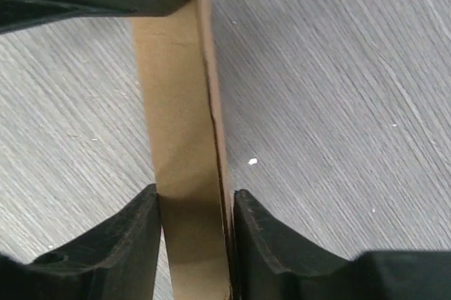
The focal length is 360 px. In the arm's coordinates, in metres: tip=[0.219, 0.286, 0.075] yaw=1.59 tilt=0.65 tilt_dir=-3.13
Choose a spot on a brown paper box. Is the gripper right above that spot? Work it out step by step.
Brown paper box: pixel (175, 48)
Spot straight below the gripper: (196, 194)
Error right in the picture ~ -0.007 m
Error up in the picture ~ 0.056 m
Picture right, in the arm's axes = (cos(yaw), sin(yaw)) = (cos(1.59), sin(1.59)) = (-0.019, 1.000)
Picture up, in the arm's axes = (-sin(yaw), cos(yaw)) = (-1.000, -0.019)
Move = error right * picture right + error up * picture up = -0.007 * (-0.019, 1.000) + 0.056 * (-1.000, -0.019) = (-0.056, -0.008) m
Target = tip + move = (0.219, 0.286) + (-0.056, -0.008) = (0.163, 0.278) m
Distance to move = sqrt((-0.056)**2 + (-0.008)**2) = 0.057 m
Lined up (within 0.02 m)? 0.057 >= 0.02, so no
